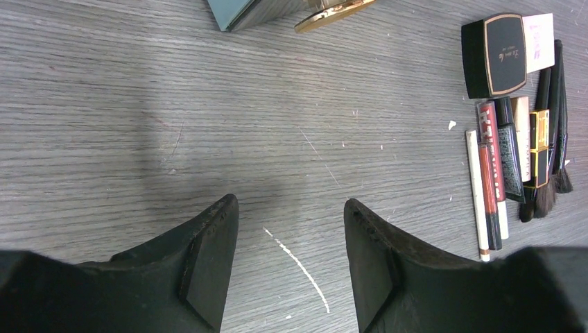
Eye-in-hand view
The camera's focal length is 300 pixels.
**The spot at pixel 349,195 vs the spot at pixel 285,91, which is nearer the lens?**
the spot at pixel 285,91

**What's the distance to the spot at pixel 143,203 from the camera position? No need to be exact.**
about 140 mm

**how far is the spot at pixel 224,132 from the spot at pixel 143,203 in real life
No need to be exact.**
about 52 mm

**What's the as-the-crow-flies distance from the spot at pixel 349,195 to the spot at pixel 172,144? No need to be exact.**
about 115 mm

